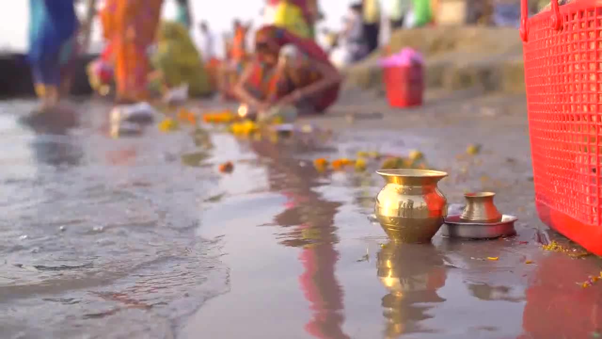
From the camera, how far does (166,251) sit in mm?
2619

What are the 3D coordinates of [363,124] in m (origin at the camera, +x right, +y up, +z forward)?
(0.69, 0.50, 8.21)

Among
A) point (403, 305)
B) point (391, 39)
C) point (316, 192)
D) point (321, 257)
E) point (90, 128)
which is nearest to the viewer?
point (403, 305)

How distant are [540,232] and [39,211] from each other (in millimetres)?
2212

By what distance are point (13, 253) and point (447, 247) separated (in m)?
1.52

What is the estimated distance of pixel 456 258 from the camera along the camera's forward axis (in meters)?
2.38

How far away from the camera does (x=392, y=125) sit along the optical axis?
7992 mm

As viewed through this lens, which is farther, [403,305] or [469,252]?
[469,252]

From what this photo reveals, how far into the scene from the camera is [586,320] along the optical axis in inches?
69.8

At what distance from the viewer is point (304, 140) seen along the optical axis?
660 cm

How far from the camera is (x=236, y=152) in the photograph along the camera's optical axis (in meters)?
5.86

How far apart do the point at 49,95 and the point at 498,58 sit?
21.4 feet

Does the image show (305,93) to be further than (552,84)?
Yes

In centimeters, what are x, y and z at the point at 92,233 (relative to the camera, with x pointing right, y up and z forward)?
(-83, -25, 295)

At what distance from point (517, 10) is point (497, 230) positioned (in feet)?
40.8

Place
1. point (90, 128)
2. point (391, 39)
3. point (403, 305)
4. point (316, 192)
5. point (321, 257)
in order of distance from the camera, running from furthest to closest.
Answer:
point (391, 39), point (90, 128), point (316, 192), point (321, 257), point (403, 305)

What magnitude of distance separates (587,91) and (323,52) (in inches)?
287

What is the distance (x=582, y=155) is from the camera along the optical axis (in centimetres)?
225

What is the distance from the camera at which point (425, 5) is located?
16.3 meters

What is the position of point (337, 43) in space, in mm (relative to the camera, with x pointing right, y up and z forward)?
(984, 3354, 19781)

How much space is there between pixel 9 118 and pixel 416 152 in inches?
296

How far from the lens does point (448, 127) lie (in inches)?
294

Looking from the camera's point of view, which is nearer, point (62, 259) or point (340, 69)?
point (62, 259)
